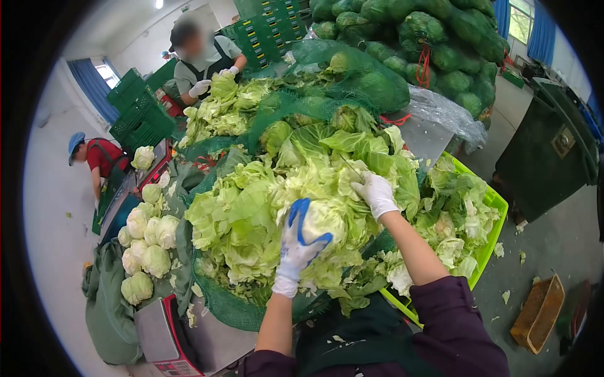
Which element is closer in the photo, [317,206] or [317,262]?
[317,206]

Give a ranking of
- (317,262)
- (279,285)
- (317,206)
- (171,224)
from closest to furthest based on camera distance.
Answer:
(279,285)
(317,206)
(317,262)
(171,224)

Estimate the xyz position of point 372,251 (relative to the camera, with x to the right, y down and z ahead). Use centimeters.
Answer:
(19.1, 18.8, 65.0)

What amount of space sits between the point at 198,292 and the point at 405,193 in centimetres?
74.9

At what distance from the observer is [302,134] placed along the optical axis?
0.596 m

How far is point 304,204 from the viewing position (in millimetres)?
405

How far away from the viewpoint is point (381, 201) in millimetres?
430

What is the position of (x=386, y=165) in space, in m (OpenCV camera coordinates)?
(0.181, -0.087, 0.489)

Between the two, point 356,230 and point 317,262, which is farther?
point 317,262

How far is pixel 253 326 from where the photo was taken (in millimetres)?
402

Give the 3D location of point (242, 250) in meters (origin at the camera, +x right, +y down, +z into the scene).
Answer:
(-0.223, 0.153, 0.517)

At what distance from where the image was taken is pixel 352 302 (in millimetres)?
502

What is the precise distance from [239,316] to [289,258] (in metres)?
0.234

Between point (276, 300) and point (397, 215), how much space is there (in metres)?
0.317

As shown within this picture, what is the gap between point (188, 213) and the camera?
20.21 inches

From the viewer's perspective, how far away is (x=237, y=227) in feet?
1.578

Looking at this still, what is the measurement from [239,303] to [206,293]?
0.324ft

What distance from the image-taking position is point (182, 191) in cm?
61.8

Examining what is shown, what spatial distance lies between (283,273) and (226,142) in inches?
24.19

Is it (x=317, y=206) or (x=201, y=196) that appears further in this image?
(x=201, y=196)

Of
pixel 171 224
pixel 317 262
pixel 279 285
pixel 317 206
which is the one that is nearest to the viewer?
pixel 279 285

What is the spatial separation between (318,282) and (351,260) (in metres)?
0.102

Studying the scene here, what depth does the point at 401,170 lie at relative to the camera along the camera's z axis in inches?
21.30
